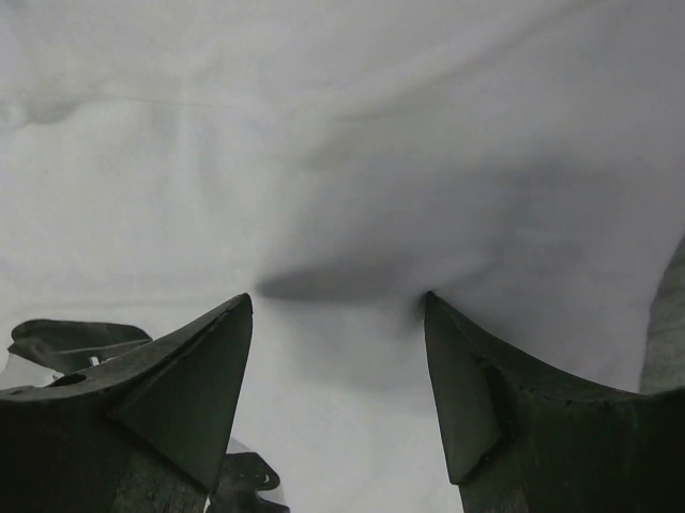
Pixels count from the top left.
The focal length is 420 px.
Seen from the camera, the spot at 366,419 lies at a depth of seven inches.
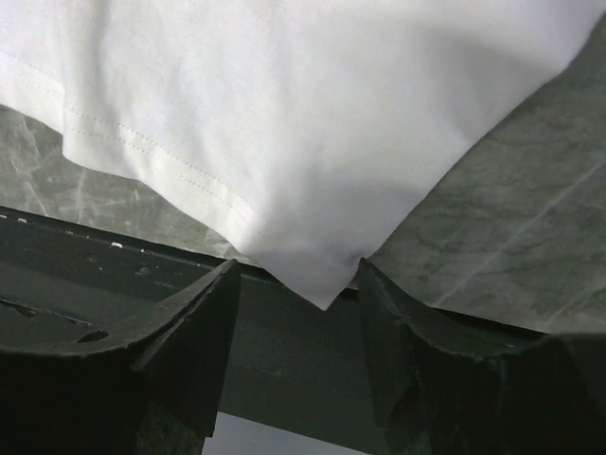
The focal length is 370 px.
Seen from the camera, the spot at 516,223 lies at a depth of five inches.
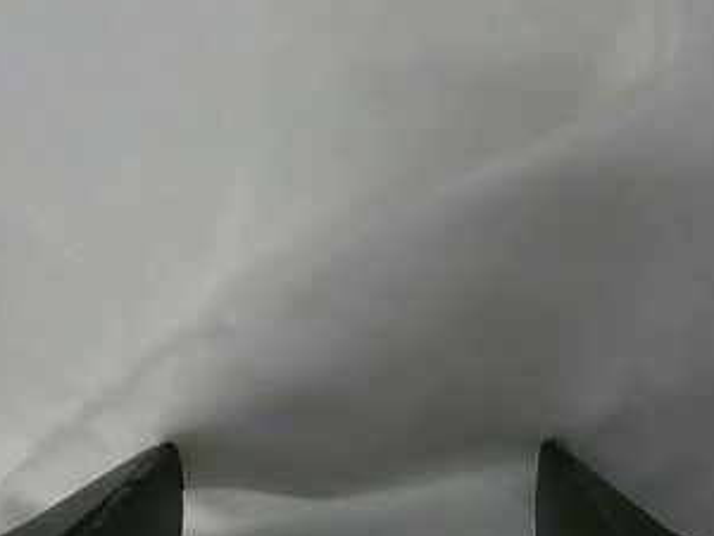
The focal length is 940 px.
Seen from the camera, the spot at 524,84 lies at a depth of five inches.
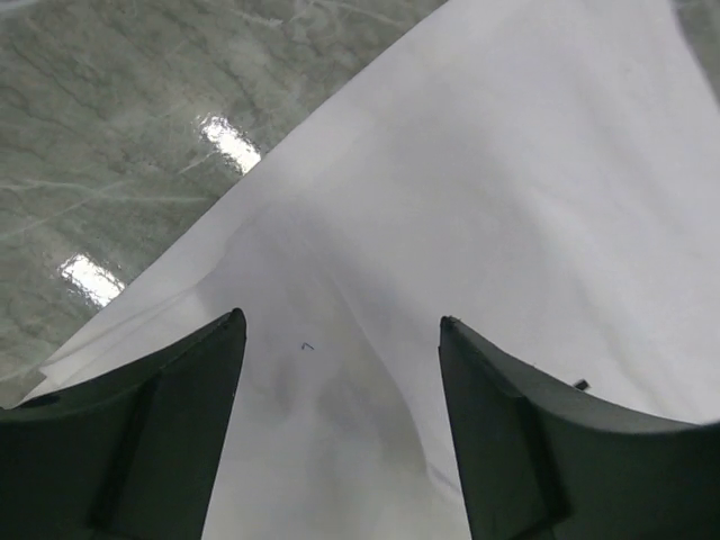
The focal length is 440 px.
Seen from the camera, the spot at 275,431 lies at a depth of eight inches.
